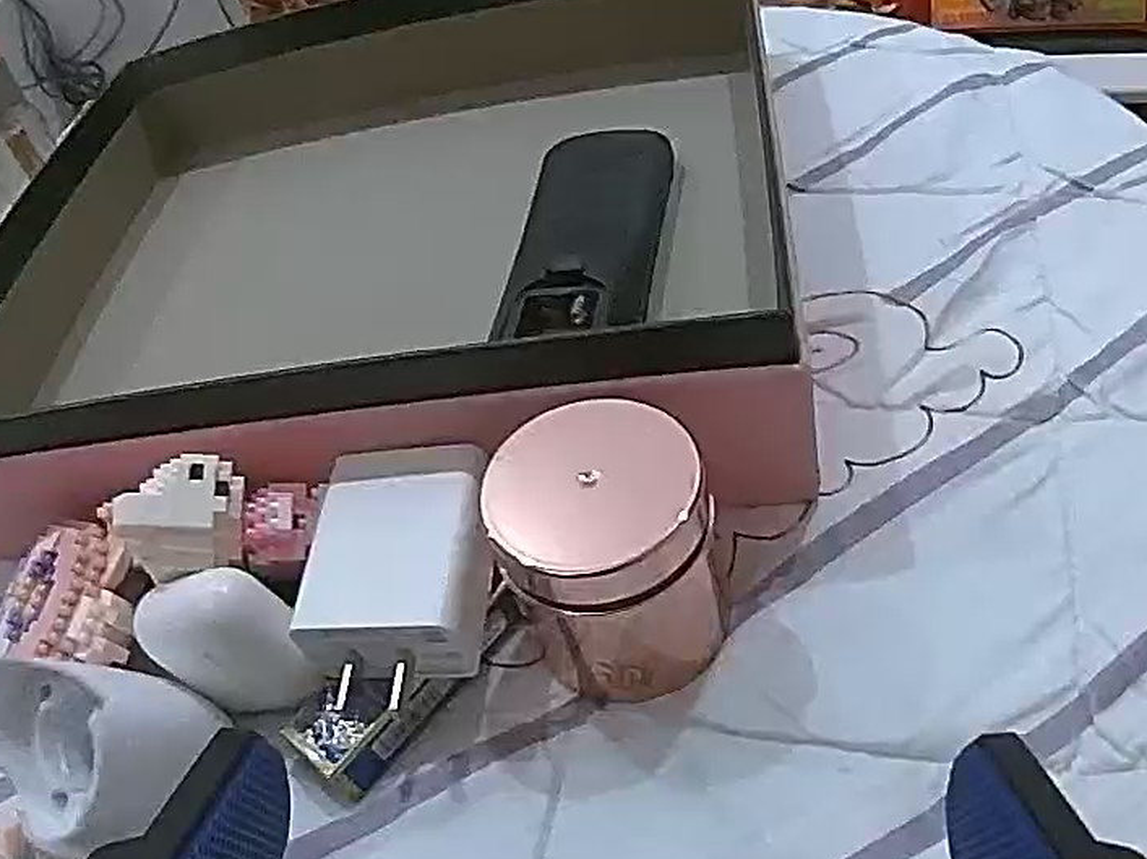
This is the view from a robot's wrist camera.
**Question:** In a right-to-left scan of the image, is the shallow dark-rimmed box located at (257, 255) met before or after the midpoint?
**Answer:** after

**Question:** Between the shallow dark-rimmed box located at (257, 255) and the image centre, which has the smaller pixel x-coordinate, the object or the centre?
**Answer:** the object

